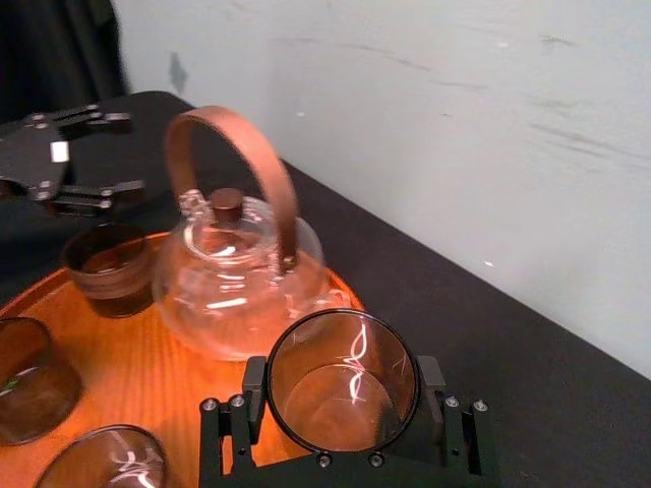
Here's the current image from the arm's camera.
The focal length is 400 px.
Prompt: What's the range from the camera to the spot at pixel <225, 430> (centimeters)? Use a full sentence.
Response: The spot at pixel <225, 430> lies at roughly 15.1 cm from the camera.

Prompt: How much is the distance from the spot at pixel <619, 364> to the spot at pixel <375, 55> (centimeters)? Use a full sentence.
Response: The spot at pixel <375, 55> lies at a distance from the spot at pixel <619, 364> of about 35.3 cm.

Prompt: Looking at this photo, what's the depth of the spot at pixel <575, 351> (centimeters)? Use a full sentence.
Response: From the viewpoint of this photo, the spot at pixel <575, 351> is 34.3 cm away.

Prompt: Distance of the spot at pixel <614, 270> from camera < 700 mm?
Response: Yes.

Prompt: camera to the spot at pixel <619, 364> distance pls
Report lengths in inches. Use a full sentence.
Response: The spot at pixel <619, 364> sits 13.1 in from the camera.

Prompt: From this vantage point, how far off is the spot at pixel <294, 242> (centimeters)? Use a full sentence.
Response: The spot at pixel <294, 242> appears at a camera distance of 27.1 cm.

